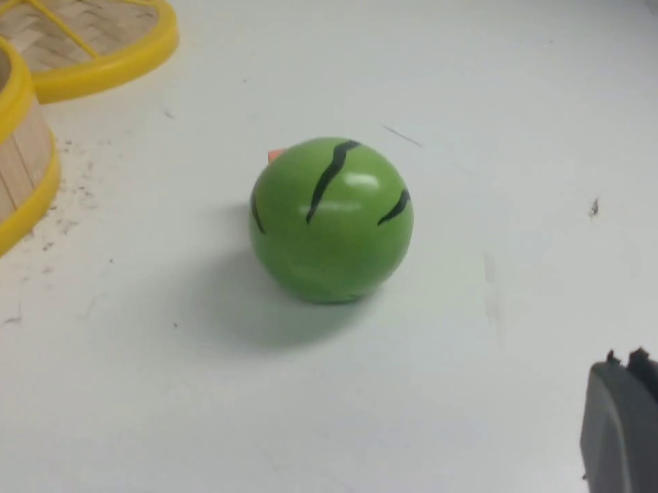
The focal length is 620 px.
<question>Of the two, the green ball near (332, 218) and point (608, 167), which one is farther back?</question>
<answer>point (608, 167)</answer>
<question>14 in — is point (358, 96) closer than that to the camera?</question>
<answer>no</answer>
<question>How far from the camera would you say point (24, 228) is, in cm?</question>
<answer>34.9 cm</answer>
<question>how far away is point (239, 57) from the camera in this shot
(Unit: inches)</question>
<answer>20.8 in</answer>
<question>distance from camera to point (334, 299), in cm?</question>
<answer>28.7 cm</answer>
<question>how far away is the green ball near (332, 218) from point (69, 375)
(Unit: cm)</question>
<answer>13.1 cm</answer>
